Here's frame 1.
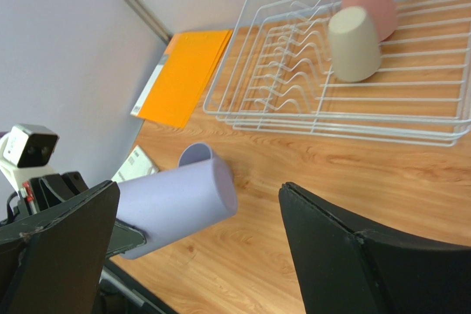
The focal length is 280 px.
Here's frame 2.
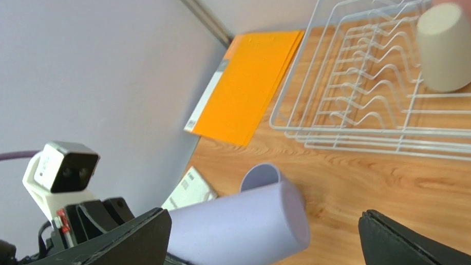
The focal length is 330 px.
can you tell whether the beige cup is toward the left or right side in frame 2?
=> Right
